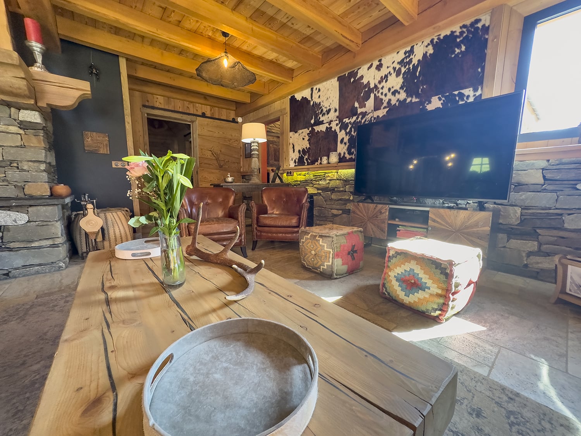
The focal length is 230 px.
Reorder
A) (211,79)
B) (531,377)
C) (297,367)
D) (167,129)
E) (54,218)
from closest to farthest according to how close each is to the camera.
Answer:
1. (297,367)
2. (531,377)
3. (54,218)
4. (211,79)
5. (167,129)

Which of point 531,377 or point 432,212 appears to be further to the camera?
point 432,212

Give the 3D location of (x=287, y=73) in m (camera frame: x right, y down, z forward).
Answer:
(-0.06, -2.44, 3.90)

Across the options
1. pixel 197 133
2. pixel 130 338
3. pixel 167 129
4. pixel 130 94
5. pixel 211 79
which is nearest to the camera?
pixel 130 338

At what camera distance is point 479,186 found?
82.4 inches

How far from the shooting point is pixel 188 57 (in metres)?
3.61

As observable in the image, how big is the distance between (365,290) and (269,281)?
1.10 m

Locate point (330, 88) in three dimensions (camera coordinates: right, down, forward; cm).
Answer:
(60, -193, 346)

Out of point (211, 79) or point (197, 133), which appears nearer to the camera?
point (211, 79)

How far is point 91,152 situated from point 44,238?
1.45 m

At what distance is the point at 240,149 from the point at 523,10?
4.67m

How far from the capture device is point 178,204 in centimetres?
93

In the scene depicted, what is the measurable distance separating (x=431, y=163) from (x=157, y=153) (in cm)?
790

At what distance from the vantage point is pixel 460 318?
144 cm

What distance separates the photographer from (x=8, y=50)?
1.77 meters

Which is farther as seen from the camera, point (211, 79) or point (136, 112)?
point (136, 112)

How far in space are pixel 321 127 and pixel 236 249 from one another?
7.45 feet

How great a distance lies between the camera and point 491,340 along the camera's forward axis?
1230 millimetres

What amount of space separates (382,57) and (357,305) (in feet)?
9.65

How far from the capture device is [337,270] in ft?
6.51

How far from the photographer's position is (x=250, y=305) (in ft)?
2.53

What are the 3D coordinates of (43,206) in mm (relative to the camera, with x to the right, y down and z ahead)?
(-2314, -109, 2162)

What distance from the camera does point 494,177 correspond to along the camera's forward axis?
2.00 metres
